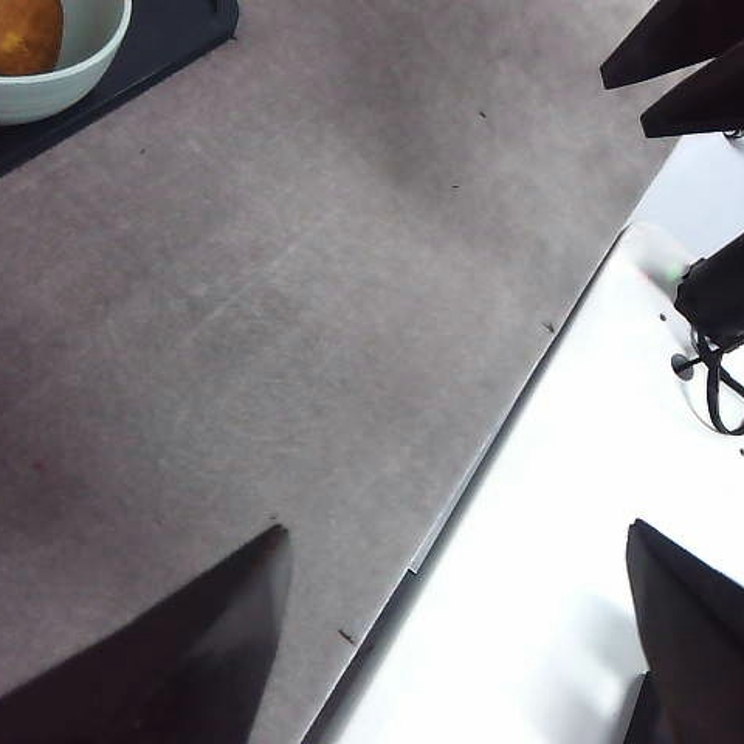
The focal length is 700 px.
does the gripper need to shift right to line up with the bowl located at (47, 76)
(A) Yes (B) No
B
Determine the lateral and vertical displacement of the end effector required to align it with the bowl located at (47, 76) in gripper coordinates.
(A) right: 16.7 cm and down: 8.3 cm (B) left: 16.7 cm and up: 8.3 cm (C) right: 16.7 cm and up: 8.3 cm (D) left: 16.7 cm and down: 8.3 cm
B
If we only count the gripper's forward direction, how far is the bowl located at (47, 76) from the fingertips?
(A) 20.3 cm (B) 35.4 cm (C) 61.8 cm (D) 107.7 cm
A
